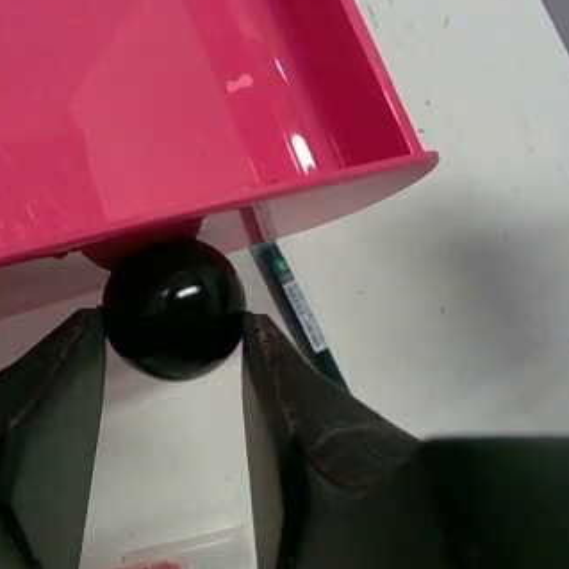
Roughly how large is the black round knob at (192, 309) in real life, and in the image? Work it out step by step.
Actual span ~ 2.9 cm
Opposite edges: (104, 309), (243, 309)
Span in the image = 243 - 104 = 139 px
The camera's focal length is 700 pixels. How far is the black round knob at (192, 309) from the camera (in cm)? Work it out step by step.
Distance from the camera = focal length * actual span / span in the image = 700 * 2.9 / 139 = 14.6 cm
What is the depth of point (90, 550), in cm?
21.6
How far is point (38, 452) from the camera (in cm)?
9.3
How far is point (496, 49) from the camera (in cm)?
43.5
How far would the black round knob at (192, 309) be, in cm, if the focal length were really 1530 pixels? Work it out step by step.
Distance from the camera = focal length * actual span / span in the image = 1530 * 2.9 / 139 = 31.9 cm
